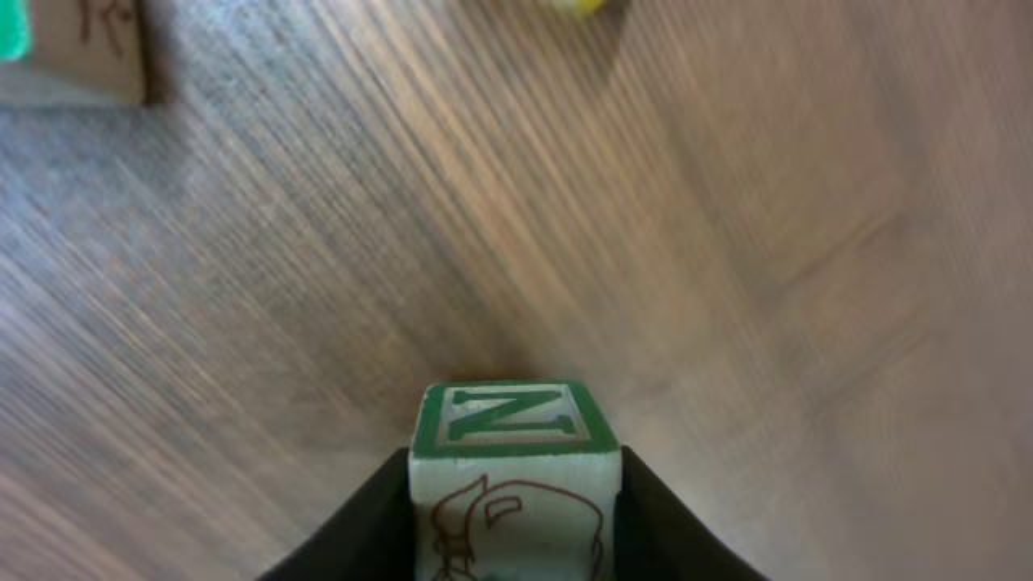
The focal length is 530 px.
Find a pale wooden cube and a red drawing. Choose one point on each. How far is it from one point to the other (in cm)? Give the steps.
Pale wooden cube: at (514, 457), depth ≈ 7.5 cm
Red drawing: at (454, 547), depth ≈ 7.7 cm
Gap in the image plane ≈ 1.6 cm
Depth gap = 7.7 − 7.5 = 0.2 cm
Straight-line distance = √(gap in the image plane² + depth gap²) = √(1.6² + 0.2²) = 1.6 cm
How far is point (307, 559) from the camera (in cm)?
5.8
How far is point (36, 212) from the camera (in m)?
0.084
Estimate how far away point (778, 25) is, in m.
0.113
